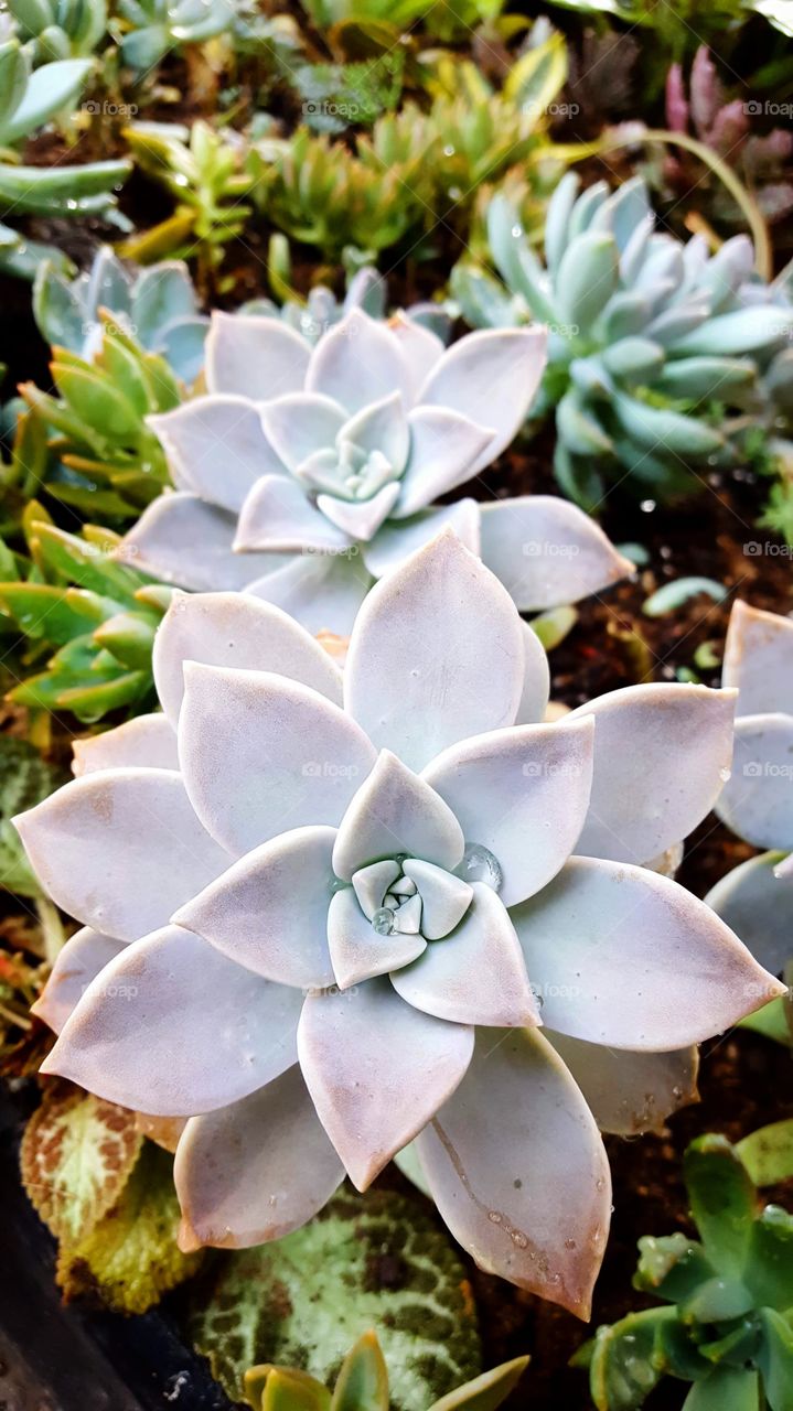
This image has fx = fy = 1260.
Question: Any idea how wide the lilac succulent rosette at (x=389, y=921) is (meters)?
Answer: Approximately 0.116 meters.

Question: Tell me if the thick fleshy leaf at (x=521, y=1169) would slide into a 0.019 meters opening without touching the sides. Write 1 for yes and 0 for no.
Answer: 0

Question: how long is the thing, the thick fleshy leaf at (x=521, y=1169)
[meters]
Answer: 0.064 meters or so.

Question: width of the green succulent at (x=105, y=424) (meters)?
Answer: Probably around 0.051 meters.

